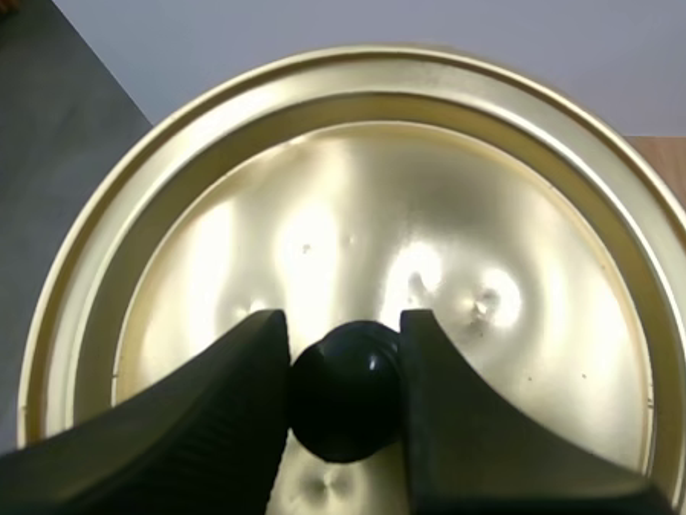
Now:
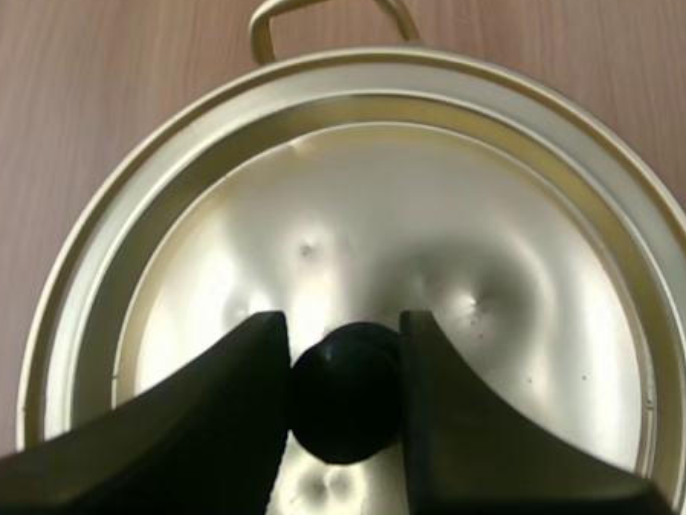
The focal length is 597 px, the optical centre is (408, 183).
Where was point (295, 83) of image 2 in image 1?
moved
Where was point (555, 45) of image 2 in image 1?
hidden
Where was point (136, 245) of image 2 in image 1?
moved
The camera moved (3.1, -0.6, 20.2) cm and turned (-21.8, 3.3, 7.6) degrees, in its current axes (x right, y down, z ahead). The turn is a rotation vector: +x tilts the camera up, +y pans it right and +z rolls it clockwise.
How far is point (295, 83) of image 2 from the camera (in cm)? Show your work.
Match in image 1: it moved, so can't triangulate
Estimated depth ~ 14.7 cm
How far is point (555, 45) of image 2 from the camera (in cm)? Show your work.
Match in image 1: hidden, so can't triangulate
Estimated depth ~ 25.9 cm
